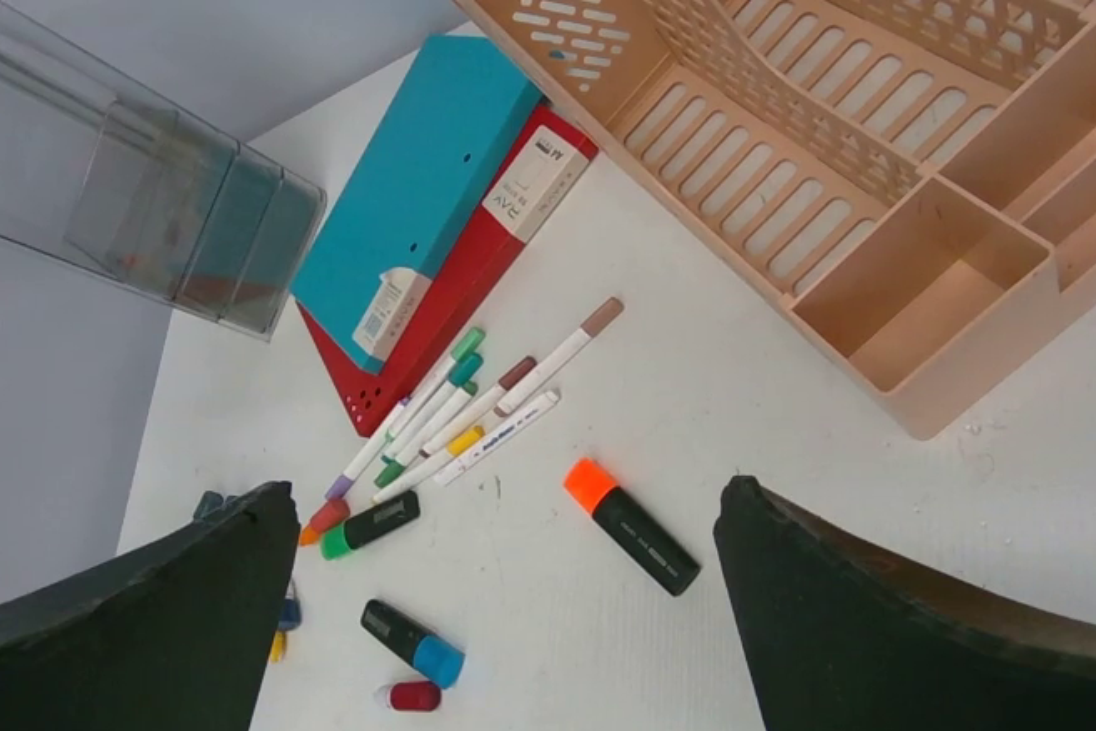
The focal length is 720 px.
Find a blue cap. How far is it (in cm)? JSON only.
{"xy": [436, 655], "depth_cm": 50.9}
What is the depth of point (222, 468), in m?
0.785
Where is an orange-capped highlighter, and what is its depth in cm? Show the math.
Pixel: (593, 484)
Edges: (572, 468), (688, 584)
Size in the image = √((688 - 572)² + (584 - 468)²) = 164 px
Actual size ≈ 10.5 cm
Depth = focal length × actual size / size in the image = 720 × 10.5 / 164 = 46.1 cm
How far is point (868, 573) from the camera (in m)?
0.091
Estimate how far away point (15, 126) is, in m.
0.580
